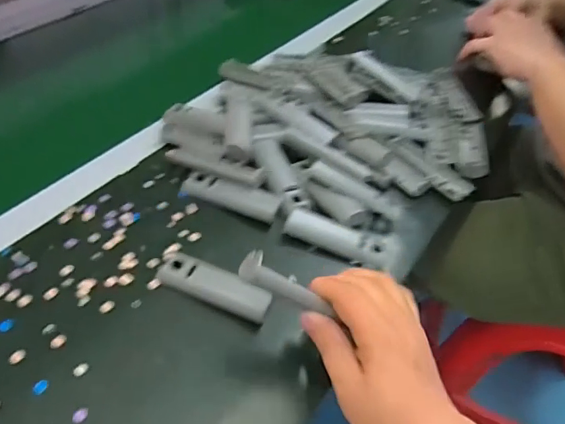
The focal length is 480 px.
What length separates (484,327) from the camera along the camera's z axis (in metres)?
1.093

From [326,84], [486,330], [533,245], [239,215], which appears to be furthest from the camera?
[486,330]

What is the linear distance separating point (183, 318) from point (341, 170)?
0.239m

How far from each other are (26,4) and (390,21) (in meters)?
0.675

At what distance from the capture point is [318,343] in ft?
1.135

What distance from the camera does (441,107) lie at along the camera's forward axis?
2.277ft

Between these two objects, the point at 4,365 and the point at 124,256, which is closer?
the point at 4,365

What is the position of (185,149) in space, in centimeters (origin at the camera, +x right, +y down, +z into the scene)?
(-11.4, -7.3, 55.5)

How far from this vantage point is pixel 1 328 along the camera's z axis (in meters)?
0.370

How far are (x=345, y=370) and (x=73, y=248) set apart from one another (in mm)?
273

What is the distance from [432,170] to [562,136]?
18.0 centimetres

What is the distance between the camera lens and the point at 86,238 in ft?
1.469

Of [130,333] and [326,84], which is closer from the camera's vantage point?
[130,333]

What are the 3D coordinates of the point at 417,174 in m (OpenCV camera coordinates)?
(0.158, -0.044, 0.583)

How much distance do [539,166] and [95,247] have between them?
0.774 meters

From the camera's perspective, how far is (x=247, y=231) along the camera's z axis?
490 millimetres

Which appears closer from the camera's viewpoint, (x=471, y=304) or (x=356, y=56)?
(x=356, y=56)

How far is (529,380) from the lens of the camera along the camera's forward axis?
55.53 inches

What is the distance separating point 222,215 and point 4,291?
21.3cm

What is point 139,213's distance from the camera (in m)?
0.480

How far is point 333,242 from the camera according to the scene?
1.584ft

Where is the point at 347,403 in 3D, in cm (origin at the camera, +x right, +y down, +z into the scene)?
(4.4, 13.0, 32.7)

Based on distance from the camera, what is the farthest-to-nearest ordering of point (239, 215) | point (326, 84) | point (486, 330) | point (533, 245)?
point (486, 330) > point (533, 245) > point (326, 84) > point (239, 215)
